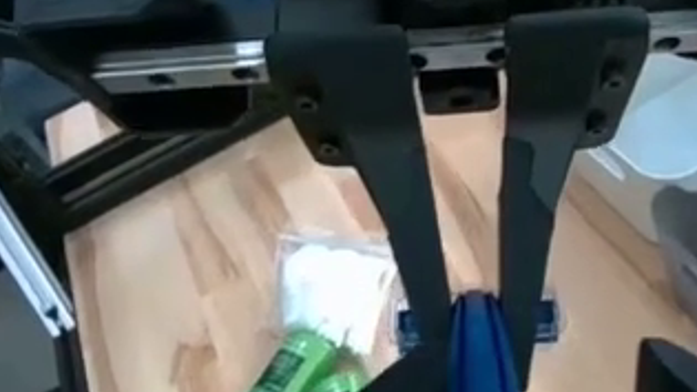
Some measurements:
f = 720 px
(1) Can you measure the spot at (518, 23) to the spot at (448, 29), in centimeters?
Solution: 3.1 centimeters
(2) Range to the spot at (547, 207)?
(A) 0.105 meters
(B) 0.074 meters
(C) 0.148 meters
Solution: C
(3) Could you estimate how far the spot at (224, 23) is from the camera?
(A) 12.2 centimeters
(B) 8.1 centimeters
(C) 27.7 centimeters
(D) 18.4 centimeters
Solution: D
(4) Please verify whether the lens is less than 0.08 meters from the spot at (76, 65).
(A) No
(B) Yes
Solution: A
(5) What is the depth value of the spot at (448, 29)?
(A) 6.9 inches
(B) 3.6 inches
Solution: A
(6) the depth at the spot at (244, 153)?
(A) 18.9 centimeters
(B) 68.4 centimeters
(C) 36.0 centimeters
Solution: B
